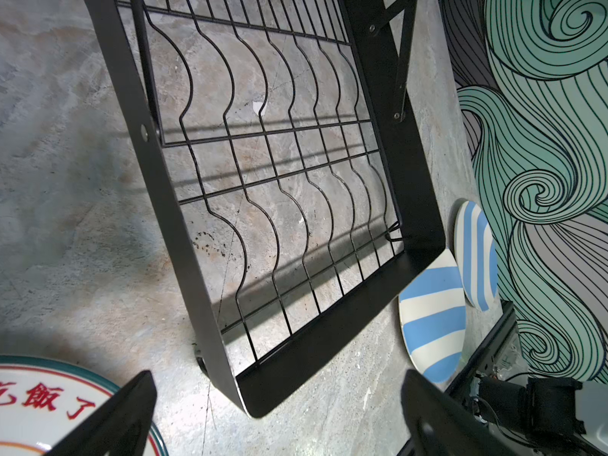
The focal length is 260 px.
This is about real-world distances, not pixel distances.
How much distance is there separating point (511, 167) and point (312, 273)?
617mm

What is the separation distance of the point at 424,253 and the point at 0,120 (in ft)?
1.230

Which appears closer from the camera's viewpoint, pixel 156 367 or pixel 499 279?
pixel 156 367

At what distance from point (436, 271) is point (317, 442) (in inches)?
11.46

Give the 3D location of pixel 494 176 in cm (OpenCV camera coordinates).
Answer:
(44.5, -11.4, 65.5)

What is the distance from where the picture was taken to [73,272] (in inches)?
5.49

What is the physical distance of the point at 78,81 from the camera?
15.3cm

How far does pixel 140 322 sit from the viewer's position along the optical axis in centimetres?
15.9

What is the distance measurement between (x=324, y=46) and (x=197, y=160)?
0.711 ft

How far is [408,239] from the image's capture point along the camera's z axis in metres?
0.339

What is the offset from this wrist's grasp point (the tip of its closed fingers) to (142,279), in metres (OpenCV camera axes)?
(-0.100, -0.020, 0.069)

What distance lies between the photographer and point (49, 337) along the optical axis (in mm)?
129

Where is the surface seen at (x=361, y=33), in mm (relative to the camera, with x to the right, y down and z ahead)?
(63, -207, 303)

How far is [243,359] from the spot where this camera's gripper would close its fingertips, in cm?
12.5

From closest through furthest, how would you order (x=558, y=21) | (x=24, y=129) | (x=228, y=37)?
(x=24, y=129)
(x=228, y=37)
(x=558, y=21)

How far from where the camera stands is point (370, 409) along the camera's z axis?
293mm

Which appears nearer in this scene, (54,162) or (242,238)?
(54,162)

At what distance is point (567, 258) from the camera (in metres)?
0.599

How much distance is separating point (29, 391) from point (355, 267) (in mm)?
271

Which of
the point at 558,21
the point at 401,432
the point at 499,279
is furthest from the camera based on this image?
the point at 499,279

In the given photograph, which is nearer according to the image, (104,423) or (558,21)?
(104,423)

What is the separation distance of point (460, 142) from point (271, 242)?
54.0 cm

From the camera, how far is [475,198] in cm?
60.4

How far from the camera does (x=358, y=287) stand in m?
0.284

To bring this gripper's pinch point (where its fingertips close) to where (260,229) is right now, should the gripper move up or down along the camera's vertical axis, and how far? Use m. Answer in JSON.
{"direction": "up", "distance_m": 0.051}

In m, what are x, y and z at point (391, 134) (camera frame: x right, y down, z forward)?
(0.100, -0.102, 0.314)

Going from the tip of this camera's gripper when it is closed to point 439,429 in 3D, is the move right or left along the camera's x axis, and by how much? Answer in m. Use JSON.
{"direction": "right", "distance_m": 0.048}
